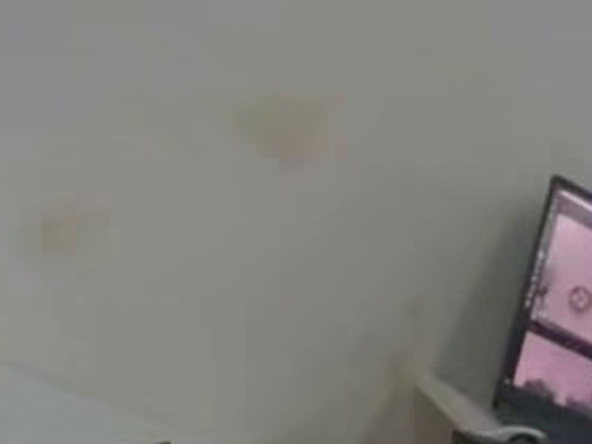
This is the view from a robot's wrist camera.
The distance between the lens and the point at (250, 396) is 74 centimeters.
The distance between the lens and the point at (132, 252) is 70 centimeters.
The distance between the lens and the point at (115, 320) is 70 centimeters.
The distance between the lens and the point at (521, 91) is 78 centimeters.
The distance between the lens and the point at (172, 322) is 71 centimeters.
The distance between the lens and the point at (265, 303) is 73 centimeters.
